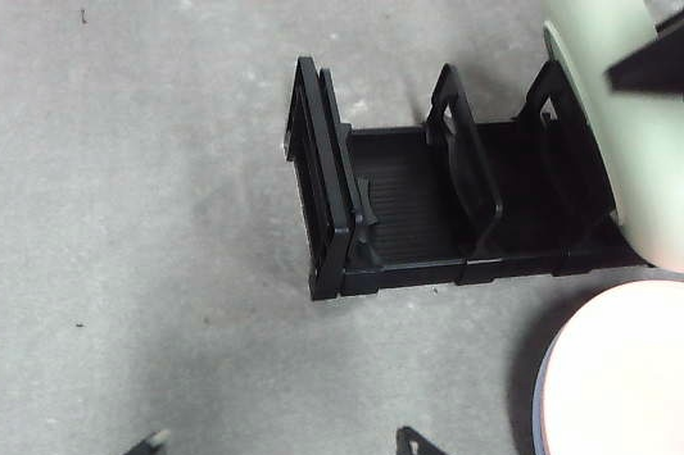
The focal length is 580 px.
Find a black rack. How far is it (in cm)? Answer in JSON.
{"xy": [457, 199], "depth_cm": 36.7}
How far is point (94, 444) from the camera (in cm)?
31.5
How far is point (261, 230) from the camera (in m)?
0.379
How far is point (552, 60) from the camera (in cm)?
34.7
